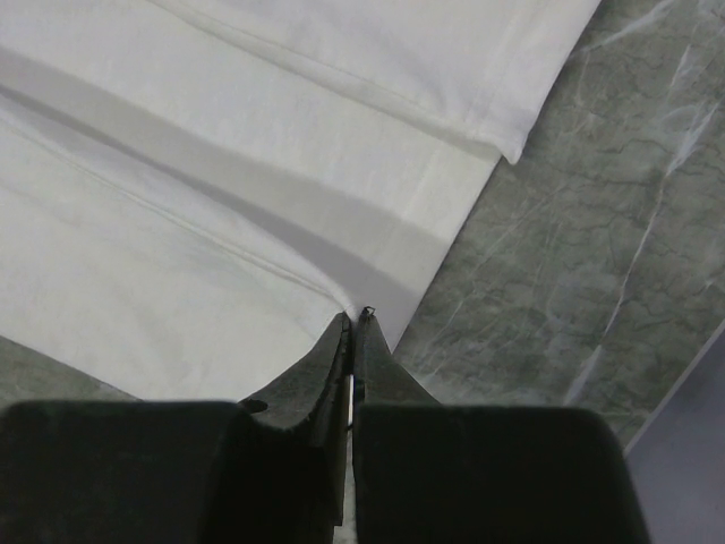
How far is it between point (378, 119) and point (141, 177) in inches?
4.27

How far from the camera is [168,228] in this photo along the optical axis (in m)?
0.201

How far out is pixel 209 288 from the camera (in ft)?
0.678

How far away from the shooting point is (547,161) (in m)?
0.185

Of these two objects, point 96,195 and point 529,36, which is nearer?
point 529,36

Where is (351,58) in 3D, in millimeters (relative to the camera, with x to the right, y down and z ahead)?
(-8, -86, 180)

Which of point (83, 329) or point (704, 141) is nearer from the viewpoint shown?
point (704, 141)

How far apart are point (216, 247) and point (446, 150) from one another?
0.110 m

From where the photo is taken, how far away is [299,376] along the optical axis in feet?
0.298

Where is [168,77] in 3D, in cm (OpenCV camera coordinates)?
(-8.6, -8.1, 18.7)

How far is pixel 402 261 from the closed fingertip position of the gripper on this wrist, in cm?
5.6

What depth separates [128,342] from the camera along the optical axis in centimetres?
21.5

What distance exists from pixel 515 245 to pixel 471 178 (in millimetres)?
35

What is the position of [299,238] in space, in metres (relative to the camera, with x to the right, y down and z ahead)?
(-0.032, -0.014, 0.199)

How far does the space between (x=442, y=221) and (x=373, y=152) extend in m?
0.042

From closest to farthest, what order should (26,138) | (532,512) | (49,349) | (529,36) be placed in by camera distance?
(532,512), (529,36), (26,138), (49,349)

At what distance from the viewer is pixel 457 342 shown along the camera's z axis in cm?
20.6

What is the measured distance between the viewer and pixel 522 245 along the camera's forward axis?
194mm

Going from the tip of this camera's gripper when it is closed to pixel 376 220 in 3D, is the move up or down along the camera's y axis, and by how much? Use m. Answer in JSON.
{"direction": "up", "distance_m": 0.040}

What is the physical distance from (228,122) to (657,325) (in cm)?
20.9

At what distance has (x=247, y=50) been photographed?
18.3 centimetres

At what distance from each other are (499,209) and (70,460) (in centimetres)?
18.1

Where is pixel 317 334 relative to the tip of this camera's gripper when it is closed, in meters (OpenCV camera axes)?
(-0.020, 0.012, 0.057)

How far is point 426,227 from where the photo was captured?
19.3cm

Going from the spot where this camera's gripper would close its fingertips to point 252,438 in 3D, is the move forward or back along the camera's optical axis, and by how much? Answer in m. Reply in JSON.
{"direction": "back", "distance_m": 0.111}

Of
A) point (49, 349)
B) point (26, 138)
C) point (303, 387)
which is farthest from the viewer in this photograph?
point (49, 349)
